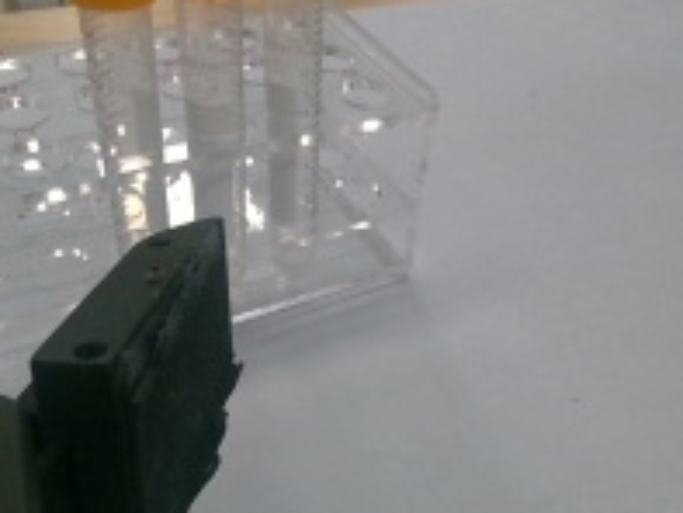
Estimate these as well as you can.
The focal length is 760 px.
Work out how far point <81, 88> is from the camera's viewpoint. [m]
Estimated at 0.224m.
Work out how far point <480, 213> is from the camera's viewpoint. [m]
Estimated at 0.306m.
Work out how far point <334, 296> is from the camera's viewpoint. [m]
Estimated at 0.265m.
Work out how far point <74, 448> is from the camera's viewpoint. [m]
Estimated at 0.070m.
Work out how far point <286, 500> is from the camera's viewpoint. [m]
Estimated at 0.204m.
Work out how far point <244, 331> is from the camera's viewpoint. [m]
Estimated at 0.251m.
